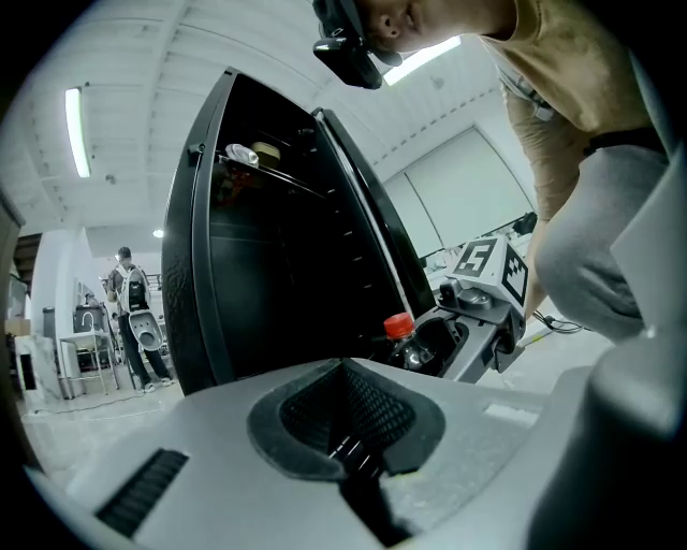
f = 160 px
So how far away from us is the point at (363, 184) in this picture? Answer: 381 mm
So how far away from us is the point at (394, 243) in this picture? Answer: 352 mm
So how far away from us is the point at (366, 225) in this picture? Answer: 370 mm
